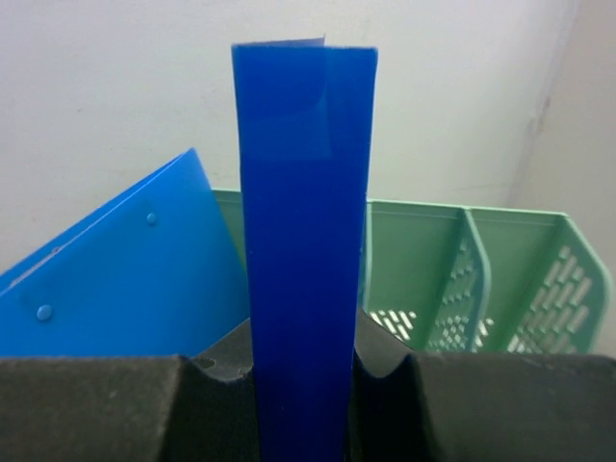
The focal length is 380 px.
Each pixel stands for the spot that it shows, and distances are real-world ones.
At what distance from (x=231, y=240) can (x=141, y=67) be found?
204 mm

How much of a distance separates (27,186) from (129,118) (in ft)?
0.463

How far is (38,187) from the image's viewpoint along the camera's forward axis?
16.45 inches

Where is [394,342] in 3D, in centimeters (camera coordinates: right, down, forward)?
(2.0, 2.5, 8.8)

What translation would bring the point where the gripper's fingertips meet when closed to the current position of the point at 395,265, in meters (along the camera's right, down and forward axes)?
(0.082, 0.004, 0.202)

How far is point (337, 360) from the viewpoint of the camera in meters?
0.076

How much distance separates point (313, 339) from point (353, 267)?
1.7cm

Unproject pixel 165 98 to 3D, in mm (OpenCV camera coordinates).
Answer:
(-151, -144, 394)

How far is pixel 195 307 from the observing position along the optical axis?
276 mm

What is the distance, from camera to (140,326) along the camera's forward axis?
23.5cm

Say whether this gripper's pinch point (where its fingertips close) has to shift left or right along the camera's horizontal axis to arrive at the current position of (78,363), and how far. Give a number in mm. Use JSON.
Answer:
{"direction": "left", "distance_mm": 19}

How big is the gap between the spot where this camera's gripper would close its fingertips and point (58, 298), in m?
0.130

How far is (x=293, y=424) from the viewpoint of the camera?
0.083 metres

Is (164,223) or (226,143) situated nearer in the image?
(164,223)

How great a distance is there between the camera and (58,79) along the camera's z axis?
14.28 inches

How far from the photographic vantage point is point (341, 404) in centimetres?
8.1

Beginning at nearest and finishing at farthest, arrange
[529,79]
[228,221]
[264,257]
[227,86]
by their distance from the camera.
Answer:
1. [264,257]
2. [228,221]
3. [227,86]
4. [529,79]

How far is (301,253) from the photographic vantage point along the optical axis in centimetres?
6.5

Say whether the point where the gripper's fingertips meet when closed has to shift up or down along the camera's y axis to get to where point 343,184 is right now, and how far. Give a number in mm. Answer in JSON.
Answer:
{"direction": "up", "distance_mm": 31}

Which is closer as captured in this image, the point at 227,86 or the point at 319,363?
the point at 319,363

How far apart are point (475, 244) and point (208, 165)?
30.9cm

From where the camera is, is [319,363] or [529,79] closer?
[319,363]

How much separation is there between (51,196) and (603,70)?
0.641m

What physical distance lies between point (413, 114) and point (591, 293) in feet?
0.932

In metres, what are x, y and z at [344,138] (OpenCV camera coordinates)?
(0.005, -0.015, 0.056)

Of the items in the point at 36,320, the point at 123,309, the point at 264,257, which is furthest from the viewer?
the point at 123,309

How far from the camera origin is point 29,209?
0.430 metres
